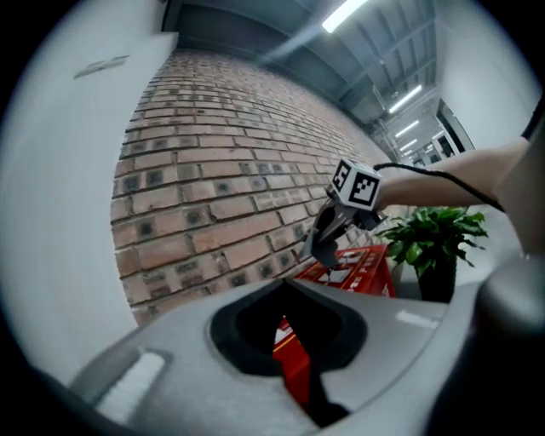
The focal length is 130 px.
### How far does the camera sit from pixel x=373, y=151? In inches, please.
79.7 in from the camera.

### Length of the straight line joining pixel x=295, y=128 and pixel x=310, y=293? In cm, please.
They're about 80.7 cm apart.

